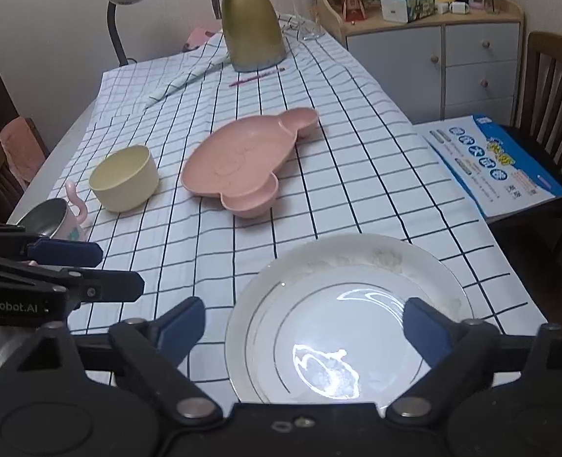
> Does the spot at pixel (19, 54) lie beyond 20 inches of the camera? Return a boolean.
true
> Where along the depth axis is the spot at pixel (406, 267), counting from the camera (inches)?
12.4 inches
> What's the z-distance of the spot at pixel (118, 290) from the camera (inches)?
7.5 inches
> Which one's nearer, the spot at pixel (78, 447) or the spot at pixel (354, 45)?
the spot at pixel (78, 447)
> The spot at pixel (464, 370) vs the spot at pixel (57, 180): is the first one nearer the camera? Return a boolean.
true
